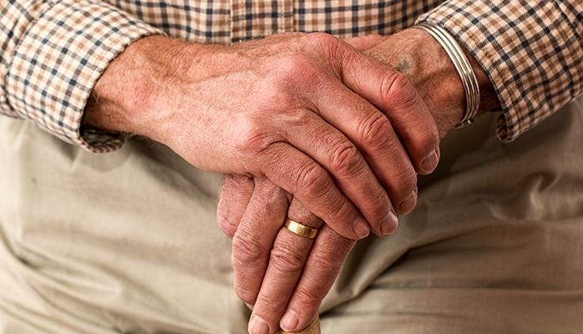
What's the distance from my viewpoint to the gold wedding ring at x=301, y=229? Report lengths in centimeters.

About 55.9 cm from the camera.

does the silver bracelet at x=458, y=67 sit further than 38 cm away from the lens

yes

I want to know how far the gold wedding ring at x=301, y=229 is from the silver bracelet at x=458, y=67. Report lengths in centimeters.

Roughly 14.2 cm.

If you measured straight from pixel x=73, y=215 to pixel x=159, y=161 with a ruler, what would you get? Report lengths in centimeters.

Roughly 7.7 cm.

